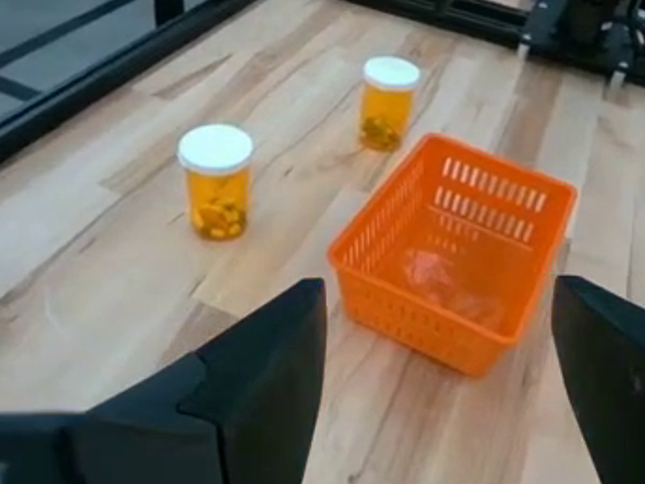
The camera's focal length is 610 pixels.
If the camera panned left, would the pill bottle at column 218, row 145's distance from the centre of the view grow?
No.
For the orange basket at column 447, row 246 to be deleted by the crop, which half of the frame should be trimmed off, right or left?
Right.
